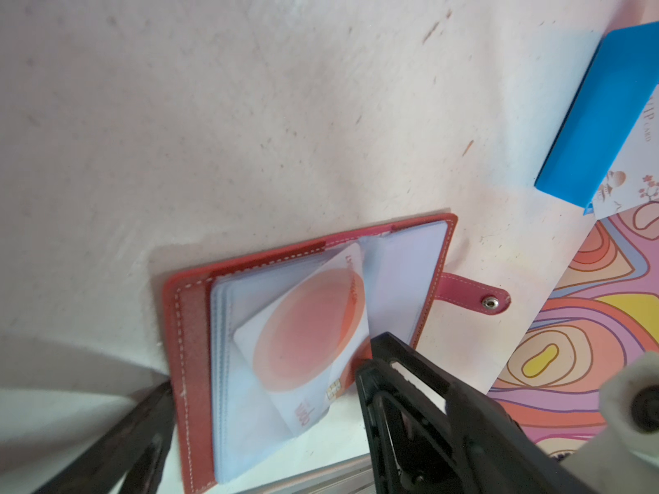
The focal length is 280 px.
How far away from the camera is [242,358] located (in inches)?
3.72

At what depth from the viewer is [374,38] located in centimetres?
8.8

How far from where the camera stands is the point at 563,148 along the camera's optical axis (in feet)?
0.786

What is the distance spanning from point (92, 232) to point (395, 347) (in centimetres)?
14.1

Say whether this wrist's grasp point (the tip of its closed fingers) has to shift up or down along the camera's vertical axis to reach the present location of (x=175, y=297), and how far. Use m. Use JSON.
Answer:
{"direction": "up", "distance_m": 0.036}

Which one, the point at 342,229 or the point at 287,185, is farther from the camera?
the point at 342,229

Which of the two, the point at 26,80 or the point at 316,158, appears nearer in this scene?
the point at 26,80

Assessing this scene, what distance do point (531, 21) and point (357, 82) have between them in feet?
0.394

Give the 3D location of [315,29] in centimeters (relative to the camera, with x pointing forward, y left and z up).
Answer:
(7.5, 0.4, 5.6)

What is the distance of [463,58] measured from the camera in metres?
0.121

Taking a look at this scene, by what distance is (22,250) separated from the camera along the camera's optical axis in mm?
54

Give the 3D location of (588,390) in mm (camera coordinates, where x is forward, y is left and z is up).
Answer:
(622, -540, -282)

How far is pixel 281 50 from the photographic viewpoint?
0.071 metres

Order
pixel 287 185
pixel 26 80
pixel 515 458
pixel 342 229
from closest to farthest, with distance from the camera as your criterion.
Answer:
1. pixel 26 80
2. pixel 515 458
3. pixel 287 185
4. pixel 342 229

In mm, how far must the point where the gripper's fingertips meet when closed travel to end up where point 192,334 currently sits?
44

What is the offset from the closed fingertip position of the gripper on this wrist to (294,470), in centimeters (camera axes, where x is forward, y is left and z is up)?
(8.5, 1.6, -8.6)

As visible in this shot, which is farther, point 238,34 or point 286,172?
point 286,172

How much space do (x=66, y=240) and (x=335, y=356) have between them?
10.5 centimetres

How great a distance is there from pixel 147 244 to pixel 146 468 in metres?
0.062

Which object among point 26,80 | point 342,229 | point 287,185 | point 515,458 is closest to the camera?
point 26,80

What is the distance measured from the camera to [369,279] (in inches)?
5.34

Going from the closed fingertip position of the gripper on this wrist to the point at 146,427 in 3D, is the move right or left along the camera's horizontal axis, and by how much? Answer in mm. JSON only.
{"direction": "left", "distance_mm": 45}

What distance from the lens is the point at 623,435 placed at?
118 millimetres

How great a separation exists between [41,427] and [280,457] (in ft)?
0.407

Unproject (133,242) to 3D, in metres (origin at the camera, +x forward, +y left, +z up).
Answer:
(0.067, 0.050, 0.001)

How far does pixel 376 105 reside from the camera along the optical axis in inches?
3.93

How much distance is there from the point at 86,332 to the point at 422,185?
0.458 ft
